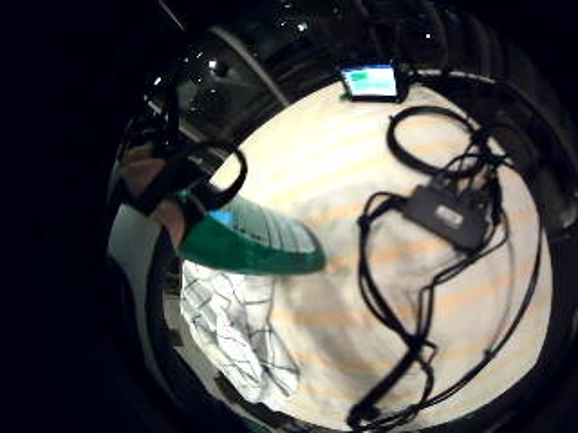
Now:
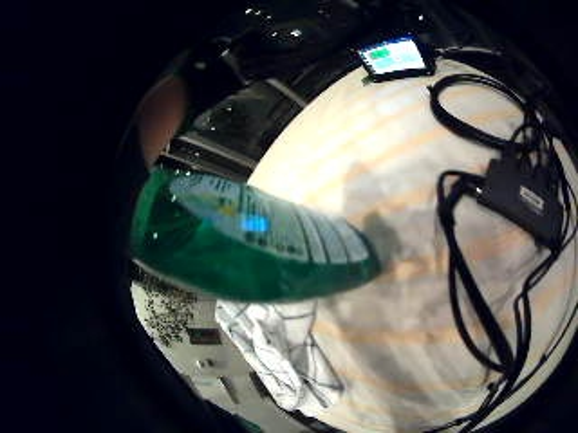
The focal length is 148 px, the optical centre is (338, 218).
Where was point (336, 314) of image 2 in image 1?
[290, 301]
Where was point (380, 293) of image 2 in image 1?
[324, 282]
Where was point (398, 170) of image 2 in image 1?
[347, 186]
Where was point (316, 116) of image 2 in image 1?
[290, 124]
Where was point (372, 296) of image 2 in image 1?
[319, 285]
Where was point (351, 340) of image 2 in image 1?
[303, 322]
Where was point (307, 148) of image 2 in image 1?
[277, 153]
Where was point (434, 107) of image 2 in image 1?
[388, 135]
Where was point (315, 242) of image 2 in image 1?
[274, 234]
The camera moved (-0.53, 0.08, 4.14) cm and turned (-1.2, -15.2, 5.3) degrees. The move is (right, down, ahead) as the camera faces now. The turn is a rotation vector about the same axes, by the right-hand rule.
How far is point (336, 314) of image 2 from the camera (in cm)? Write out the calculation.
In image 1: (290, 301)
Lens distortion: too large to triangulate
Depth by eye ≈ 15.8 cm
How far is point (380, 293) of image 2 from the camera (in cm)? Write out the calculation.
In image 1: (324, 282)
Lens distortion: too large to triangulate
Depth by eye ≈ 13.3 cm
